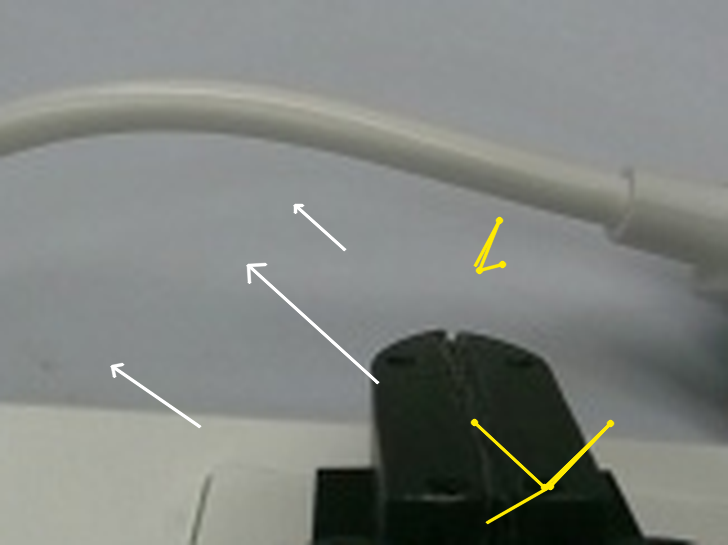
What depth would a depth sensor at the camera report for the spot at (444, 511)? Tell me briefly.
Around 7.4 centimeters.
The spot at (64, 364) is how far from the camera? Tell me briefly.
Looks like 16.0 centimeters.
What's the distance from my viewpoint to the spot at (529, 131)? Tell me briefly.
Somewhere near 19.0 centimeters.
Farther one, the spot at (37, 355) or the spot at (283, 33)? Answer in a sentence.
The spot at (283, 33) is farther.
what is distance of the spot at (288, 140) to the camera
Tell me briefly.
Somewhere near 13.0 centimeters.
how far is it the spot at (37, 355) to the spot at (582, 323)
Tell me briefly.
Roughly 9.0 centimeters in a straight line.
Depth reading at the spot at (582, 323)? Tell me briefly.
About 15.7 centimeters.
